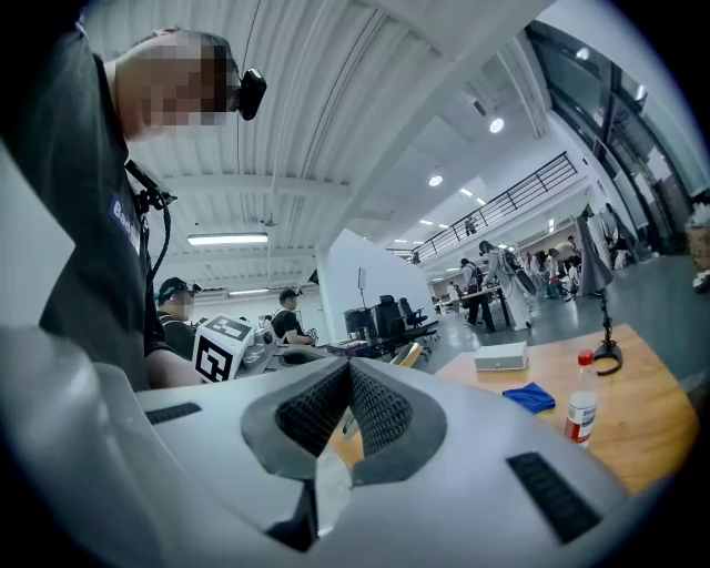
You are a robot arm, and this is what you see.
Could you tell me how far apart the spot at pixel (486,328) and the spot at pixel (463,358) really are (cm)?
about 235.0 centimeters

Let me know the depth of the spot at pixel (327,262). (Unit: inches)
about 136.6 inches

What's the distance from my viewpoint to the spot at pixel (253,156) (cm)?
about 134.8 centimeters

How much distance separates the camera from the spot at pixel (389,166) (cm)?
about 163.3 centimeters

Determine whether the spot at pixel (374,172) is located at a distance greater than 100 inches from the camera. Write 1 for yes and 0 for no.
0

